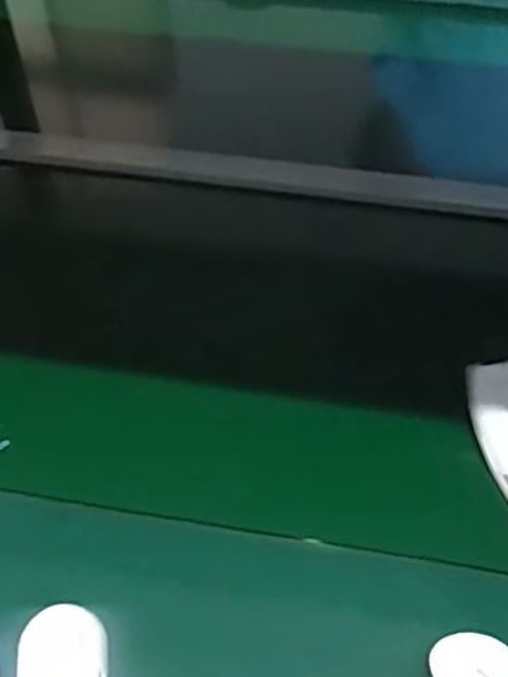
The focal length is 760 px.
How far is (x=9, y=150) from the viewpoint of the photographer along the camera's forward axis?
87.0 cm

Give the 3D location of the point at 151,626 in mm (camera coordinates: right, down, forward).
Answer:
(-66, 184, 457)

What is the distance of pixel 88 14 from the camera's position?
1232 mm

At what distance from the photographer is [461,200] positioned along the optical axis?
0.782m

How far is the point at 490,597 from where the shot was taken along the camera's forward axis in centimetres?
45.3

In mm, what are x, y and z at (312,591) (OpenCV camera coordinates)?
(37, 163, 464)

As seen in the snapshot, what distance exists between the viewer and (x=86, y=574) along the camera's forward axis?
47.7 cm

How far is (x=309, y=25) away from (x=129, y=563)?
97.1 cm

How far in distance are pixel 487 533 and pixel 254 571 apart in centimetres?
25.8

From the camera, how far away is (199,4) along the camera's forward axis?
1.213m

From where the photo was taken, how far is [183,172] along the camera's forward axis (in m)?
0.812

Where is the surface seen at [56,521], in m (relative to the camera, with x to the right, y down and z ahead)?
(-0.133, 0.125, 0.501)

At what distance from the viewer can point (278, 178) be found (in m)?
0.813

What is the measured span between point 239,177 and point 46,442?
341mm

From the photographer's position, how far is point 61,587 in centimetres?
47.2
